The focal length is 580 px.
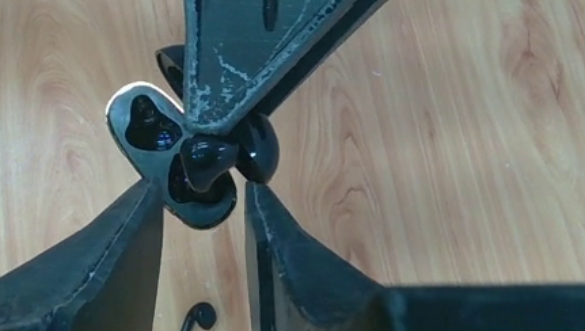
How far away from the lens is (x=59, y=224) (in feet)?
1.225

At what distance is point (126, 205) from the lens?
12.1 centimetres

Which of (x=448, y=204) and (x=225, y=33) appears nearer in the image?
(x=225, y=33)

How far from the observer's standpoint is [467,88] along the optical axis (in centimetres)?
48.4

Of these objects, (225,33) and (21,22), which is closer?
(225,33)

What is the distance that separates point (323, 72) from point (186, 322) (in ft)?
0.684

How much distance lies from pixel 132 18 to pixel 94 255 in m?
0.355

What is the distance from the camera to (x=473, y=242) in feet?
1.498

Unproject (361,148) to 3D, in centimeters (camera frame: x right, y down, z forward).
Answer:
(5.0, -1.3, 44.6)

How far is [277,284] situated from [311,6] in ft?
0.294

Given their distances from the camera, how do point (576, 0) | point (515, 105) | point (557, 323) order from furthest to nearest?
point (576, 0) > point (515, 105) > point (557, 323)

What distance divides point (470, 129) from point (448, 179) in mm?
47

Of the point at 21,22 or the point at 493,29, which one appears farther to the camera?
the point at 493,29

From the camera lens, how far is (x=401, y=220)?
1.456 ft

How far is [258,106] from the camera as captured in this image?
0.176m

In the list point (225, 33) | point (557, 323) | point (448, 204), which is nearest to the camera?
point (557, 323)

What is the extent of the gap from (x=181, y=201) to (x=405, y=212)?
29.7 cm

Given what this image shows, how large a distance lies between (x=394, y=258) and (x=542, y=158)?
15.5 cm

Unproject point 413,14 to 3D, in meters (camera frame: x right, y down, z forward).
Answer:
(0.098, -0.124, 0.484)

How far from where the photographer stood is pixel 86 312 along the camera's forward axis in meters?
0.075

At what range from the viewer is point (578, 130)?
505 millimetres

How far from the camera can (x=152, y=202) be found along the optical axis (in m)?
0.128

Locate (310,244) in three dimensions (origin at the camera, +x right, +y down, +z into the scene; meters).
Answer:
(0.003, 0.013, 0.101)
